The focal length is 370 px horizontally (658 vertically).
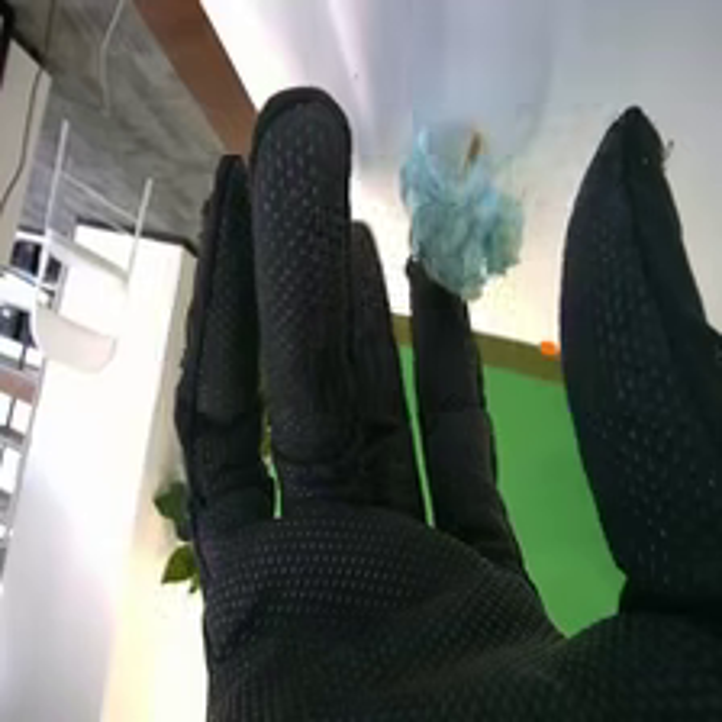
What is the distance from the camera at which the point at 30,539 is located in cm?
250.4

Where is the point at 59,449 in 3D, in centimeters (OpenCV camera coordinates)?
(-217.0, 36.3, 256.5)

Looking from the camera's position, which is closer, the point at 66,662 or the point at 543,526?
the point at 543,526

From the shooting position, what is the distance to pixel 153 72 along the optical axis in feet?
5.104

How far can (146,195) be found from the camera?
2.183 m

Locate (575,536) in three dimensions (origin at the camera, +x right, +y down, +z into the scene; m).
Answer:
(0.589, 0.280, 1.012)

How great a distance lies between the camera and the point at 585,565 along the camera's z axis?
99.7 cm

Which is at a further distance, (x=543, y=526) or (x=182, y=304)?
(x=182, y=304)

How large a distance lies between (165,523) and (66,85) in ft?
5.421

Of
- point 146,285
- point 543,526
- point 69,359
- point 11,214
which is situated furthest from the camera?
point 146,285

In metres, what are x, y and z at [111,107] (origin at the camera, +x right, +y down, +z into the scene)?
(-1.249, -0.696, 1.777)

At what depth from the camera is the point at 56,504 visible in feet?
8.217

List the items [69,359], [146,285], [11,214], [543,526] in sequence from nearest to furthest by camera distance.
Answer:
[543,526]
[11,214]
[69,359]
[146,285]

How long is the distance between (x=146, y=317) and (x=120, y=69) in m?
1.265

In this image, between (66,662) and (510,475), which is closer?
(510,475)

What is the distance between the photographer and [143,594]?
247.0cm

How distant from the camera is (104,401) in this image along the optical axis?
255.7 cm

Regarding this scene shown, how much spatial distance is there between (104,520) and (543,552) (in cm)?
267.0

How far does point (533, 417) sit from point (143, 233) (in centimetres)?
279.1

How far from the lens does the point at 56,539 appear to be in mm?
2466

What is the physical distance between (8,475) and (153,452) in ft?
5.885

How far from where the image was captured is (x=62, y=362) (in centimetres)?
211.0

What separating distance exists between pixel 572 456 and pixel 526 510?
0.513 ft
